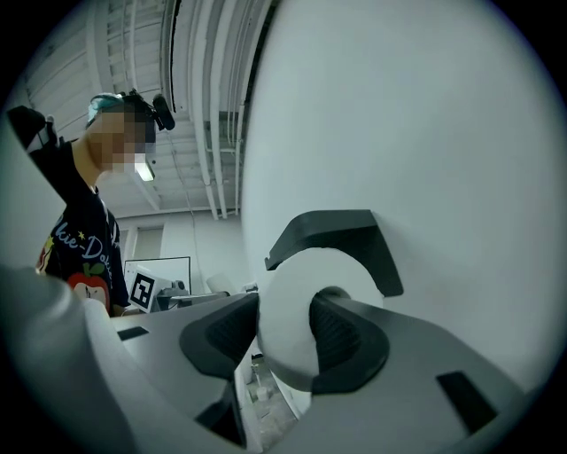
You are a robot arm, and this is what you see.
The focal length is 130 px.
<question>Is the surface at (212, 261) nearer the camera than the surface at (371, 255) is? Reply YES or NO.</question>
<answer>NO</answer>
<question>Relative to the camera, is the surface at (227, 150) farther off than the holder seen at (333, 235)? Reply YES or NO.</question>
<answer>YES</answer>
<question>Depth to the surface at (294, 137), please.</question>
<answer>0.295 metres</answer>
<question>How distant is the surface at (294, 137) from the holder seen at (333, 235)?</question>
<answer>0.285 metres</answer>
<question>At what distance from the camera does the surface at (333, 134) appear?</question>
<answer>0.179 metres</answer>
